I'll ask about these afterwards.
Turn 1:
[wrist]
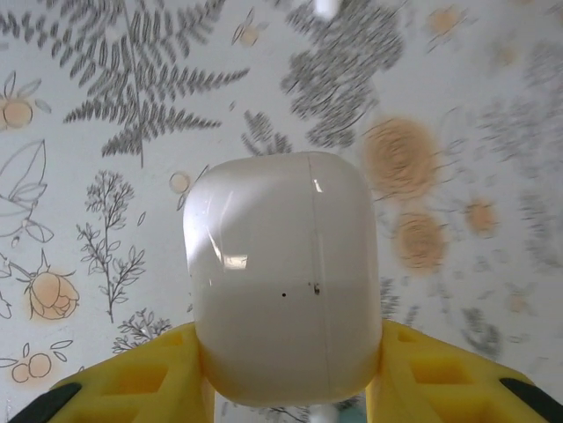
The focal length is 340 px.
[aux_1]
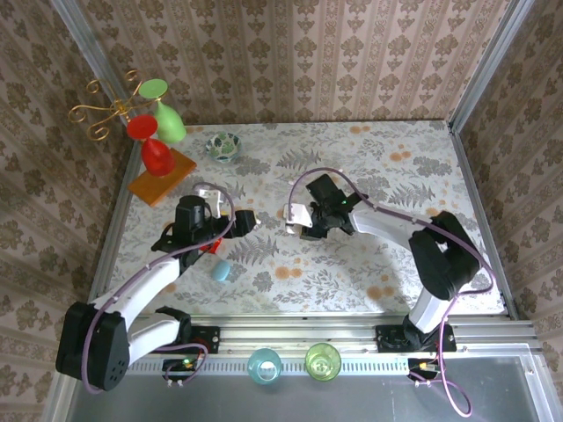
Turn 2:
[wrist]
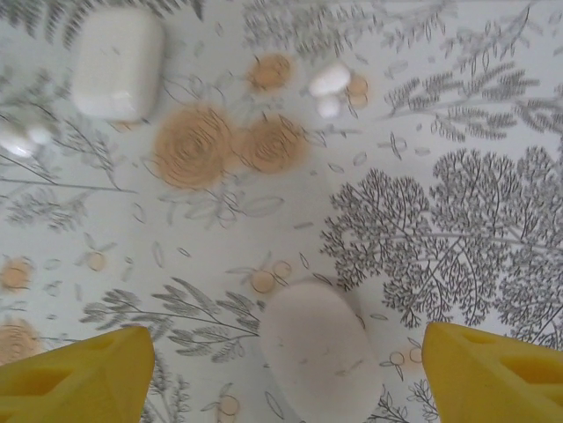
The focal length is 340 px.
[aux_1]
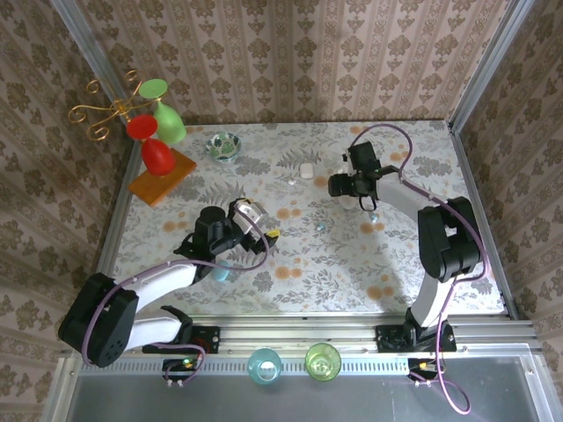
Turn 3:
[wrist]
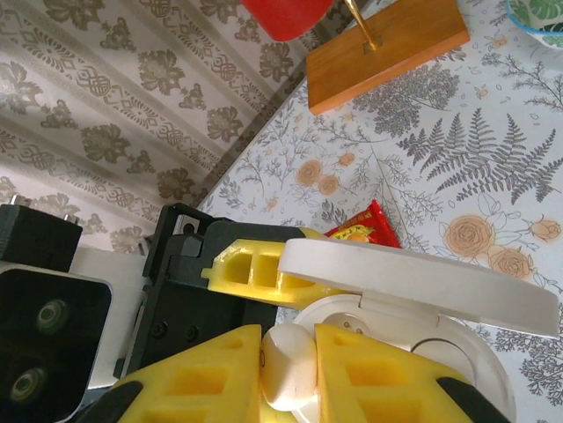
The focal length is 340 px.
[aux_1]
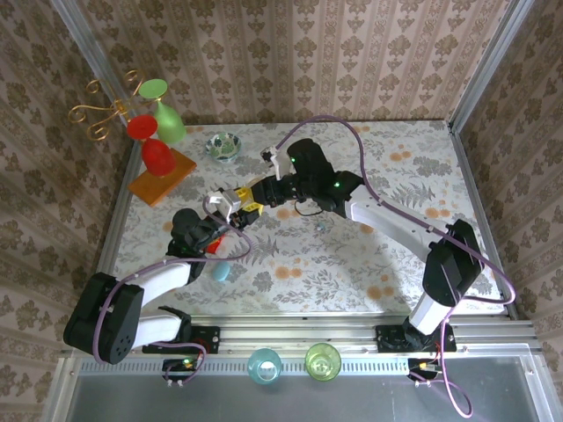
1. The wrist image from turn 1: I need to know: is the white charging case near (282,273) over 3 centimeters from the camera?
yep
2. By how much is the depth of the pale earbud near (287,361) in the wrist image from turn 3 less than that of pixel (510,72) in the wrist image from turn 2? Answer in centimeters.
8.2
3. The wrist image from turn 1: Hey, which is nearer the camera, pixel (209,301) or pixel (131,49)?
pixel (209,301)
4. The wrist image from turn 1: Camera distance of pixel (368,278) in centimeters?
7.6
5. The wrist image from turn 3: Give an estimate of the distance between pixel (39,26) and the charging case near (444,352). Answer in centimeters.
55.1
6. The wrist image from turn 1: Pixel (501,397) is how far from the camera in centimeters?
5.7
